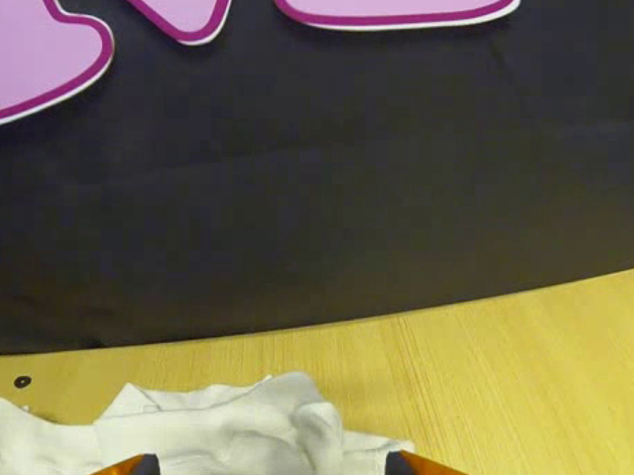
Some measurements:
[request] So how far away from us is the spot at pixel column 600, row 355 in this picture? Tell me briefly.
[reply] Close to 34.8 centimeters.
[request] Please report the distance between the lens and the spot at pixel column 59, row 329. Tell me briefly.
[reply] The depth is 42.6 centimeters.
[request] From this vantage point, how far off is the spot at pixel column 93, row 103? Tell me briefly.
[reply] I'd say 25.1 centimeters.
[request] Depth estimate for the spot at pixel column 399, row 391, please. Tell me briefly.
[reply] That's 36.3 centimeters.
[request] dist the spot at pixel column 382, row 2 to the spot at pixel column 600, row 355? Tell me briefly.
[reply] 38.4 centimeters
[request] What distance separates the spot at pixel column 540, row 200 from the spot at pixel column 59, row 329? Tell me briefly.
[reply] Looks like 51.6 centimeters.
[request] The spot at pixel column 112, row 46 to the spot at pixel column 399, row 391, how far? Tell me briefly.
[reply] My estimate is 37.3 centimeters.
